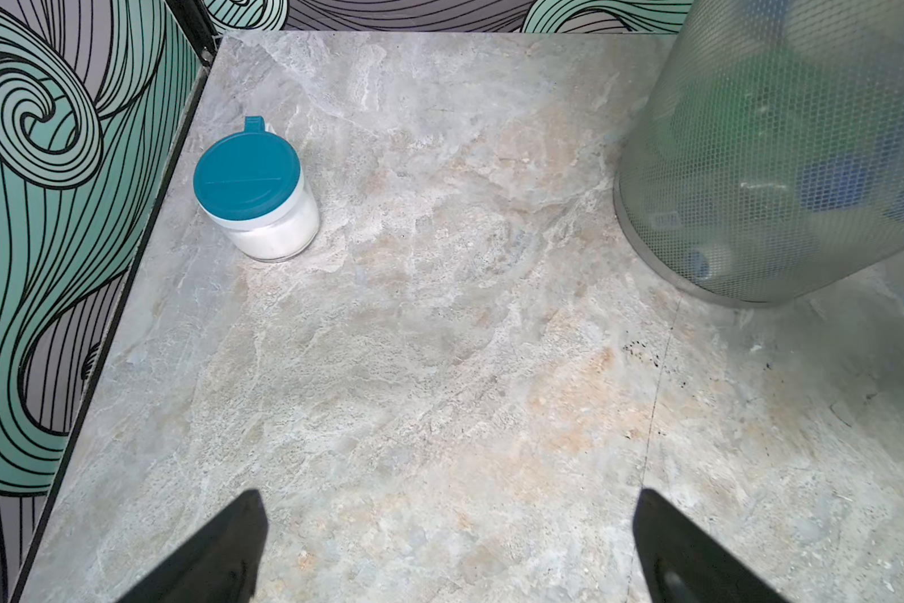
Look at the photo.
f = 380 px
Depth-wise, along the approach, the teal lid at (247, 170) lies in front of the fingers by 10 inches.
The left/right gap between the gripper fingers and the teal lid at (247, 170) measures 6 inches left.
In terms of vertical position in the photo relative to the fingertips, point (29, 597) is further down.
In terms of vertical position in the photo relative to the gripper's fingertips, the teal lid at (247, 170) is further up.
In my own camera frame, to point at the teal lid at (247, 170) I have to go up.
